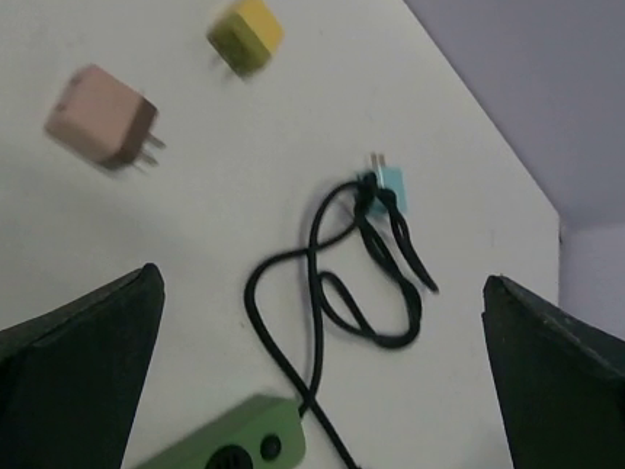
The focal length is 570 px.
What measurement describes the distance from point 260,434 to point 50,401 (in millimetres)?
273

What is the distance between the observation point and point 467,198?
682mm

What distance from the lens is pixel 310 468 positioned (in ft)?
1.388

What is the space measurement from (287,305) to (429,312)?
0.206 metres

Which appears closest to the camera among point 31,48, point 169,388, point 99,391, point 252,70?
point 99,391

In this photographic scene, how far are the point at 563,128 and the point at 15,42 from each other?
0.677 metres

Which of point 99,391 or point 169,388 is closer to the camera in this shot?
point 99,391

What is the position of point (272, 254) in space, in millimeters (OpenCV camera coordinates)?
(-29, 15, 421)

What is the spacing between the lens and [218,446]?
330mm

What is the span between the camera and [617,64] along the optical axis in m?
0.633

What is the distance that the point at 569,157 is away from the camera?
0.809 meters

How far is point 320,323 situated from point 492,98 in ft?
1.501

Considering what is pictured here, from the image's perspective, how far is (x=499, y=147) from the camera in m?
0.781

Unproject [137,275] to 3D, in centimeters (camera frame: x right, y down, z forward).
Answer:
(-4.2, 1.0, 14.1)

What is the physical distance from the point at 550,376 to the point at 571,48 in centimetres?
63.7

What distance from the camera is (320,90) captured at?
0.490 metres

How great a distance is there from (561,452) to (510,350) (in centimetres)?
3.0

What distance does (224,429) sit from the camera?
345 millimetres

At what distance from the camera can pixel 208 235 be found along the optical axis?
0.379 meters

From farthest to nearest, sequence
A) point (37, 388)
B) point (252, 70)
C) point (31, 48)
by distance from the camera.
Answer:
point (252, 70) > point (31, 48) > point (37, 388)

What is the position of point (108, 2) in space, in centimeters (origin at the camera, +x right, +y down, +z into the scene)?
(-12.3, -14.0, 34.4)

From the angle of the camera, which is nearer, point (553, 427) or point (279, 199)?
point (553, 427)

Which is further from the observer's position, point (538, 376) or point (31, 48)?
point (31, 48)
